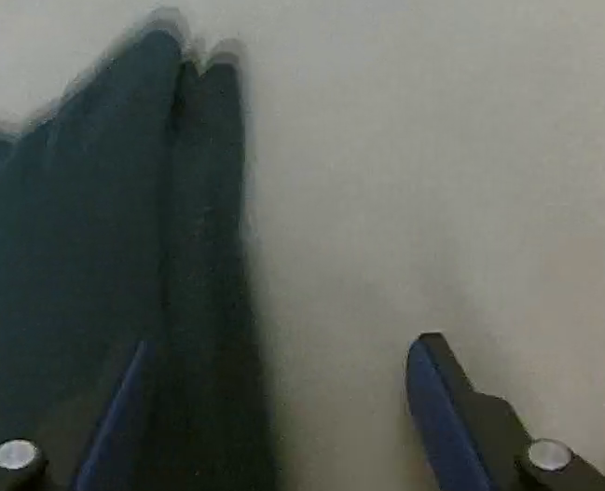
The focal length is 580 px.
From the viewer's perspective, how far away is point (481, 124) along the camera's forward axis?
0.162m

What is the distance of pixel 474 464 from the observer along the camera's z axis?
8.3 centimetres

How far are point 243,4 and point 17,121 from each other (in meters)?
0.170

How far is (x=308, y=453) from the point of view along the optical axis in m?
0.143

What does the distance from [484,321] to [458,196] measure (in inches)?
1.49

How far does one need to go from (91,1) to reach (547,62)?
0.305m

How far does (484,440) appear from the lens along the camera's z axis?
0.285 ft

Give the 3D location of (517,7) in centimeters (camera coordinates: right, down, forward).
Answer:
(7.3, -7.8, 17.1)

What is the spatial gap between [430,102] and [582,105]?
49mm

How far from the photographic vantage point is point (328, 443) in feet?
0.467

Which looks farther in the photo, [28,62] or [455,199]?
[28,62]

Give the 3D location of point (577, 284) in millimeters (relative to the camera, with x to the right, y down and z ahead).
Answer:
(68, 11, 130)

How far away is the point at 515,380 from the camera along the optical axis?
128 mm

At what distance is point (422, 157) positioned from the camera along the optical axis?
0.168 meters

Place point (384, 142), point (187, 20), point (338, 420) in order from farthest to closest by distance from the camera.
point (187, 20), point (384, 142), point (338, 420)

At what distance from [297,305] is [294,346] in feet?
0.041

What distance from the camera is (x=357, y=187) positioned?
17.5 cm

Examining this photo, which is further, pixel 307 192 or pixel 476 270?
pixel 307 192

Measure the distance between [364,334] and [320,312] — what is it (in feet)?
0.050

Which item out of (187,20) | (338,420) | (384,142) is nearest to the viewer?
(338,420)

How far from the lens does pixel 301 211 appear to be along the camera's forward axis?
181mm

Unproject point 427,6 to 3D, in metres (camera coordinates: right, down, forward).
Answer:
(0.046, -0.086, 0.192)

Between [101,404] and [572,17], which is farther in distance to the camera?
[572,17]
